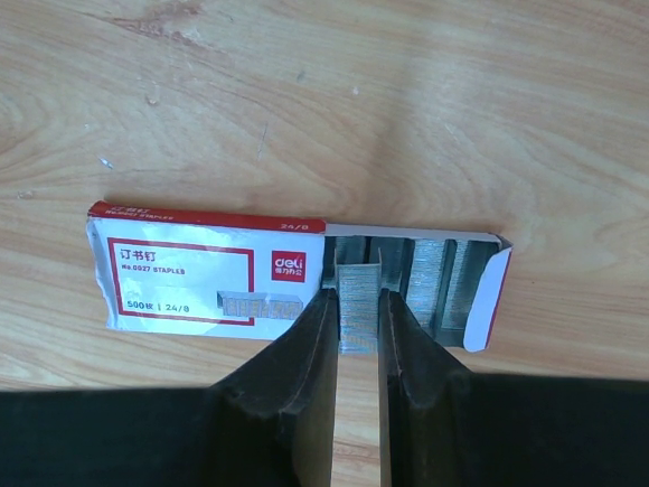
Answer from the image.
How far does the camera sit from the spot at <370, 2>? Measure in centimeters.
Estimated at 12.2 centimeters.
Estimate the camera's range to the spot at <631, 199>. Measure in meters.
The camera is 0.140 meters from the spot at <631, 199>.
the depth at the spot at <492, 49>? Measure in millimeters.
Approximately 125 millimeters.
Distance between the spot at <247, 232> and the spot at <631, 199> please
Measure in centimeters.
The distance is about 11.6 centimeters.
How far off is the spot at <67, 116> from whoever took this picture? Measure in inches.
The depth is 5.5 inches.
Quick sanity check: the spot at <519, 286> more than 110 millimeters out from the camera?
yep
